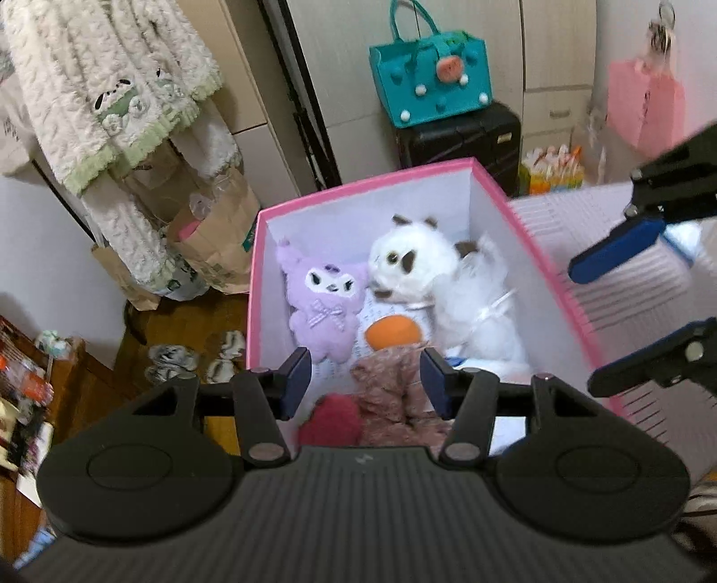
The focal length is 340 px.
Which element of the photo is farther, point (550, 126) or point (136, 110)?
point (550, 126)

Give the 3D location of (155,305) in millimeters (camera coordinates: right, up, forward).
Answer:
(-800, -105, 1125)

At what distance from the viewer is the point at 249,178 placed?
1123 mm

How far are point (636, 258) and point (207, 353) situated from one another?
1204 mm

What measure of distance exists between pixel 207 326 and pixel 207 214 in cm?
49.3

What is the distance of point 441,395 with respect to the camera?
10.3 centimetres

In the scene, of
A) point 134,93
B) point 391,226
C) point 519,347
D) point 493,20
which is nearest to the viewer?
point 519,347

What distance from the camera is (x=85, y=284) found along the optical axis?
0.920 m

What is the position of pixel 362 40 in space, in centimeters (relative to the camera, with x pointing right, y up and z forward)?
(0.5, 63.2, 72.3)

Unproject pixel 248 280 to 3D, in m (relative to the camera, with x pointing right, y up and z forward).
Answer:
(-0.349, -0.004, 1.004)

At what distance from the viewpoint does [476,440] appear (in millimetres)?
64

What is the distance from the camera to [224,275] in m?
0.954

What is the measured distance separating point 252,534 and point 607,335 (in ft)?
1.078

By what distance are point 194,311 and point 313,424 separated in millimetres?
1216

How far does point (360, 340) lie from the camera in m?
0.303

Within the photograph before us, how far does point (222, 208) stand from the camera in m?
0.880

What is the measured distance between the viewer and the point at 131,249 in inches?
24.71

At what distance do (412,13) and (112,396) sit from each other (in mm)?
1284

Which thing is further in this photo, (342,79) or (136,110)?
(342,79)

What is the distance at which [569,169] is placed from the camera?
39.39 inches

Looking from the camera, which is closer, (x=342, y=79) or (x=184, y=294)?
(x=342, y=79)

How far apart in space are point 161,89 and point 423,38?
68.6 centimetres

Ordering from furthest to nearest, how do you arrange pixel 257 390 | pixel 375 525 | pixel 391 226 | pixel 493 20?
pixel 493 20 > pixel 391 226 > pixel 257 390 > pixel 375 525
